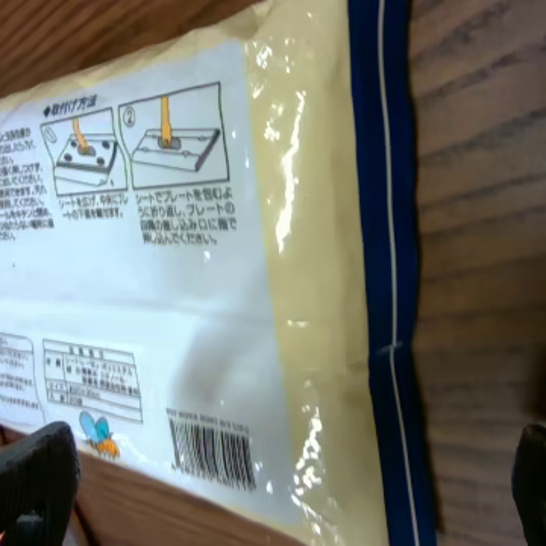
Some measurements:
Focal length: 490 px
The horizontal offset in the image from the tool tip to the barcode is 20 millimetres to the left.
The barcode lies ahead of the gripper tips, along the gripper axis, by 19 millimetres.
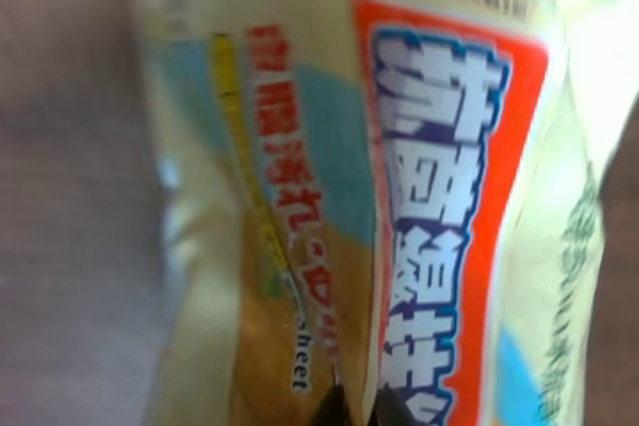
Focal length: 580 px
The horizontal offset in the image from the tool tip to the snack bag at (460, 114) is 18 millimetres to the right.
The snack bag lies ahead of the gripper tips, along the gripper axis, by 34 millimetres.
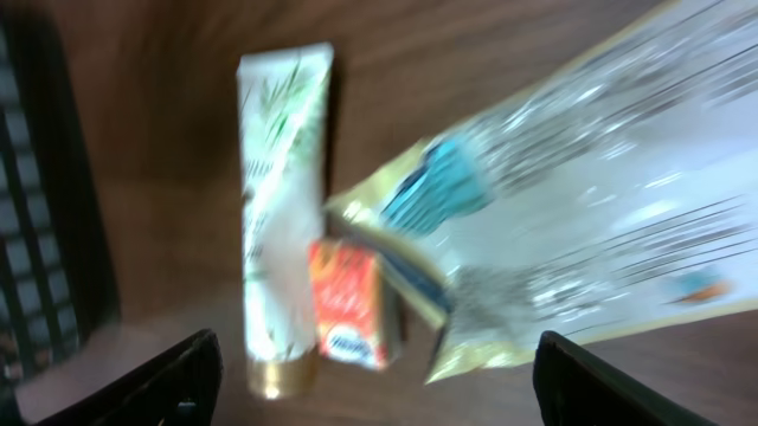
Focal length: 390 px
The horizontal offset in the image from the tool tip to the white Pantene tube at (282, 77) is 53 millimetres to the left.
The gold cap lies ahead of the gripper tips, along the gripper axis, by 96 millimetres.
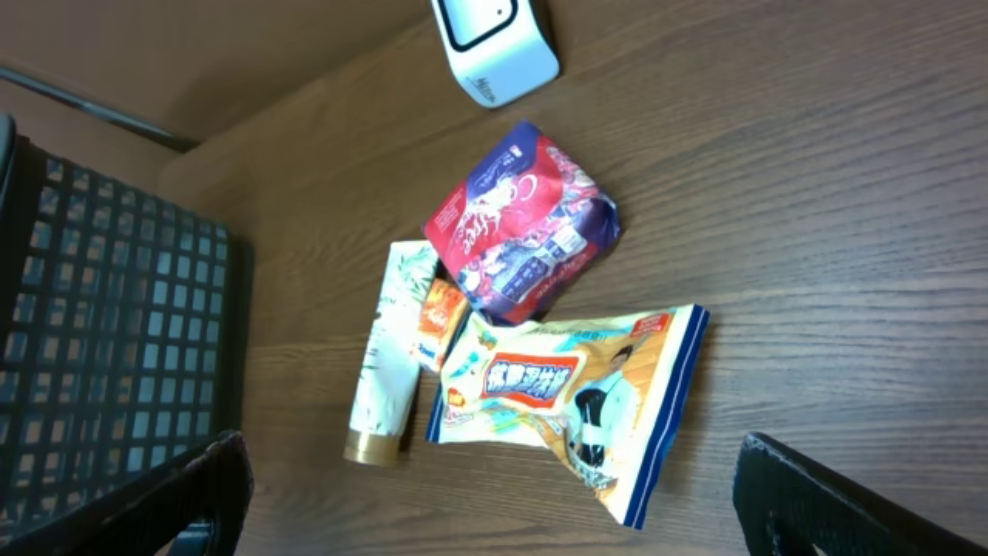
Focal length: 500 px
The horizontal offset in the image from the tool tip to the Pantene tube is 92 millimetres to the left.
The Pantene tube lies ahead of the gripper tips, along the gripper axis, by 302 millimetres.
